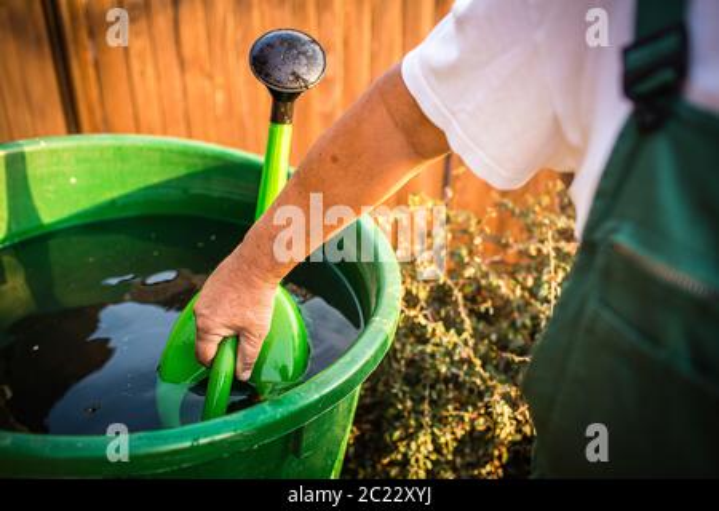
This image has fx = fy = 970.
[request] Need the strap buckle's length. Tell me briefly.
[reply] I'd guess 8.3 cm.
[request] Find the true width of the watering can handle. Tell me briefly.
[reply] I'd say 2.6 cm.
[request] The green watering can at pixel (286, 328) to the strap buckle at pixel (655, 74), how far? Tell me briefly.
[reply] Around 58.1 cm.
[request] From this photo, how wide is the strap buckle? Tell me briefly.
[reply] 4.7 cm
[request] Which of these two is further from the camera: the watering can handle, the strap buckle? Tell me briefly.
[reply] The watering can handle is deeper.
